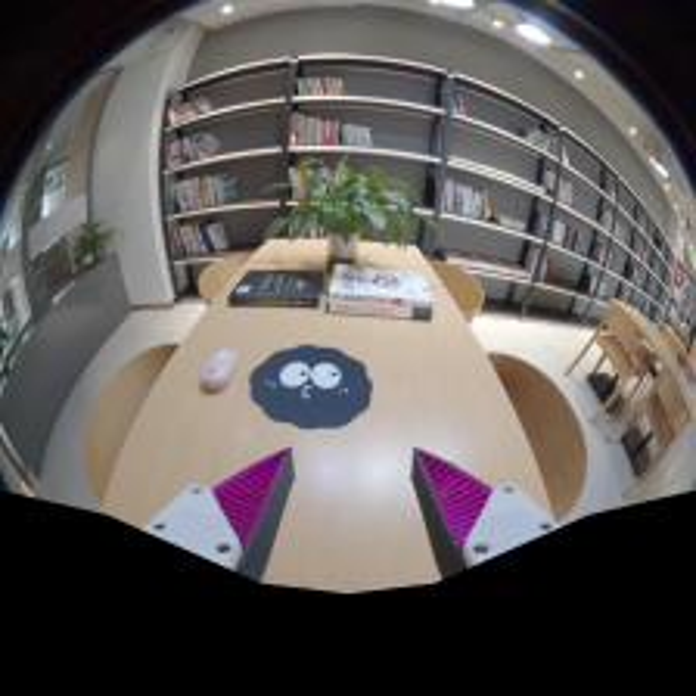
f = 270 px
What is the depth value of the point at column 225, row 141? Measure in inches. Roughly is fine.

63 inches

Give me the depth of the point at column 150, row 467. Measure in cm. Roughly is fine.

30 centimeters

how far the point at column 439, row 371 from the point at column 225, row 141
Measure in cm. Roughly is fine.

240 centimeters

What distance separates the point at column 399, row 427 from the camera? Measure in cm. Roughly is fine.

42 centimeters

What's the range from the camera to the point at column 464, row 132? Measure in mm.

1526 millimeters

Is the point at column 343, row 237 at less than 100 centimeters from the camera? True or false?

true

